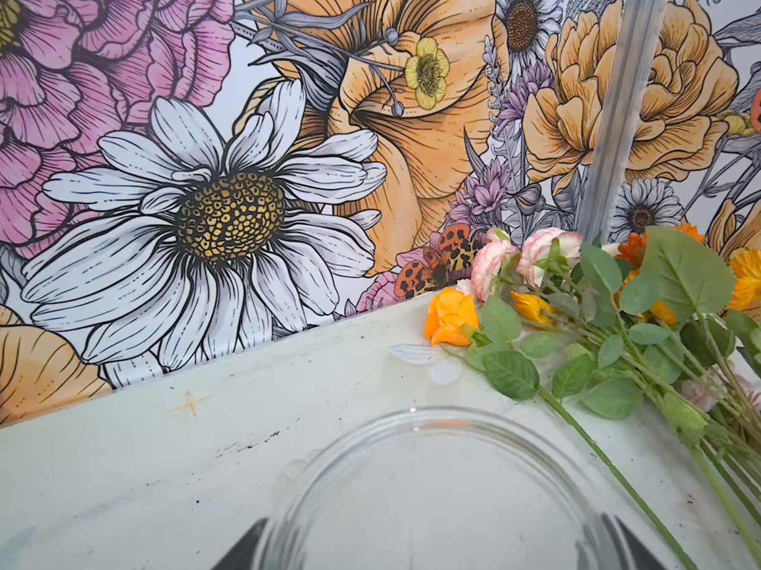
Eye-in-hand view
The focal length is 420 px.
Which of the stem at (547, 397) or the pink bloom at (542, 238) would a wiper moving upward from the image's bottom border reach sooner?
The stem

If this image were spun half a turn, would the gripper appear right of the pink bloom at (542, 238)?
Yes

